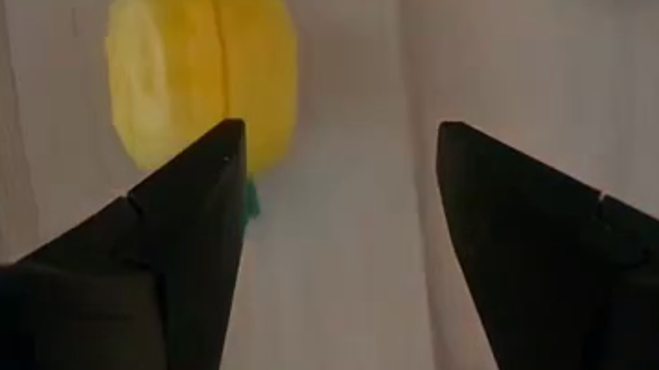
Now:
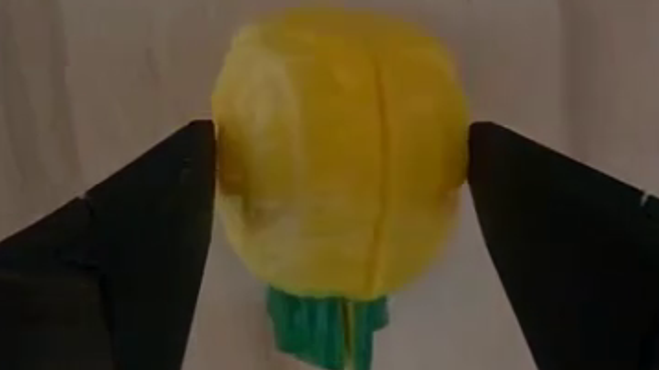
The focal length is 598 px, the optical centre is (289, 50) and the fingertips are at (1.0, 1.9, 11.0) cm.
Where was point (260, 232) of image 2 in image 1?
[143, 142]
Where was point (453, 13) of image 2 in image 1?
out of view
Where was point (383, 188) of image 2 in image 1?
[227, 98]
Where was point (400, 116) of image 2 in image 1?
[237, 44]
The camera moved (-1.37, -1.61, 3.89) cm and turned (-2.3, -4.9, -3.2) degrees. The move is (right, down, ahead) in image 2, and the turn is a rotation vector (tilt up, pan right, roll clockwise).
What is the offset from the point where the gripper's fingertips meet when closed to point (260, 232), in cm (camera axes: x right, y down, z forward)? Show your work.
In image 1: (143, 142)
Lens distortion: small
Without the rotation = (143, 142) rotated by (2.3, 4.9, 3.2) degrees = (193, 110)
Disparity in y = 110 − 232 = -122 px
Pixels from centre = 110 − 50 = 60 px
Depth = (focal length × move down − pixels from centre × move ahead) / disparity = (598 × (-1.61) − 60 × 3.89) / (-122) = (-962.78 − 233.4) / (-122) = -1196.18 / (-122) = 9.8 cm
Right of the camera = (x − centre x) × depth / focal length = (260 − 289) × 9.8 / 598 = -0.5 cm
Down from the camera = (y − centre y) × depth / focal length = (232 − 50) × 9.8 / 598 = 3.0 cm
Offset = (right, down, depth) − fingertips = (-0.5, 3.0, 9.8) − (1.0, 1.9, 11.0) = (-1.5, 1.1, -1.2) cm
Is that point where the fingertips would close? yes
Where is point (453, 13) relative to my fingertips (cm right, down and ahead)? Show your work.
In image 1: out of view, so can't triangulate
Depth ≈ 13.8 cm
Right of the camera = (x − centre x) × depth / focal length = (453 − 289) × 13.8 / 598 = 3.8 cm
Down from the camera = (y − centre y) × depth / focal length = (13 − 50) × 13.8 / 598 = -0.9 cm
Offset = (right, down, depth) − fingertips = (3.8, -0.9, 13.8) − (1.0, 1.9, 11.0) = (2.8, -2.8, 2.8) cm
Is that point where the fingertips would close? no
